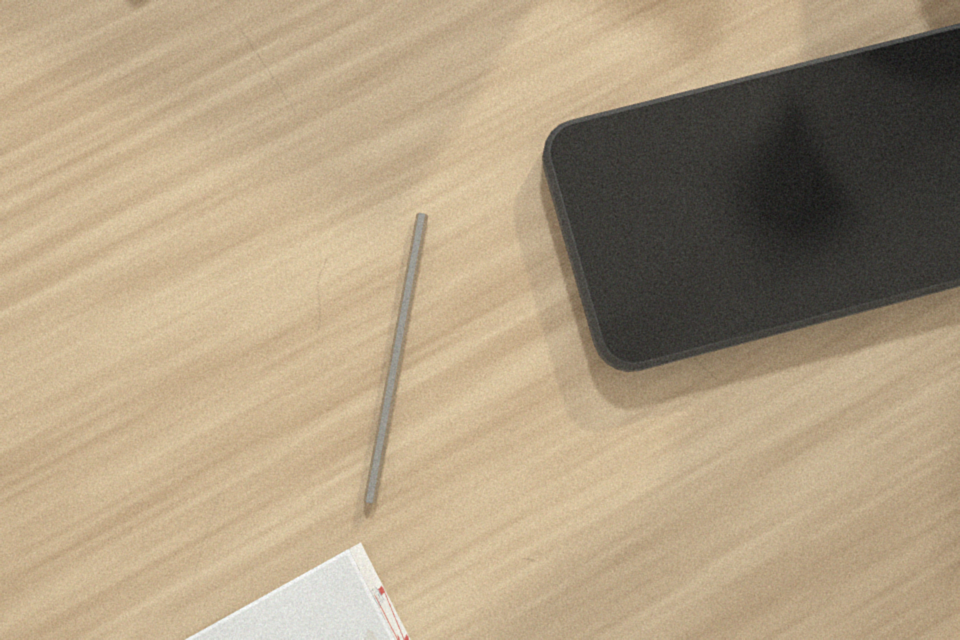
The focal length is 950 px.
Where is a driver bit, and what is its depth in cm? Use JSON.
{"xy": [395, 359], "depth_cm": 26.5}
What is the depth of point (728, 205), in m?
0.268
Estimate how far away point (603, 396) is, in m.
0.267
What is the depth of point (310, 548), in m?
0.260
